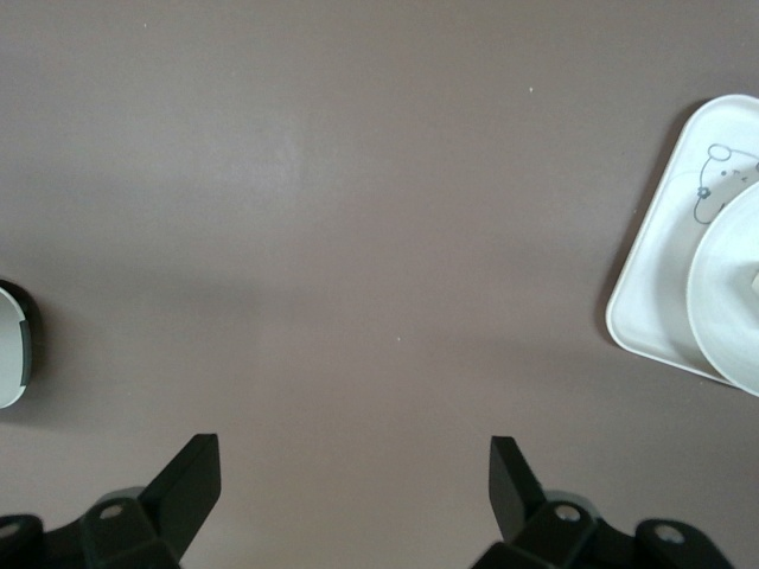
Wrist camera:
Along where the gripper points, the separation between its tips and the tray seen at (713, 165) is 22.5 cm.
To point right at the tray seen at (713, 165), I need to shift 28.2 cm right and 14.6 cm up.
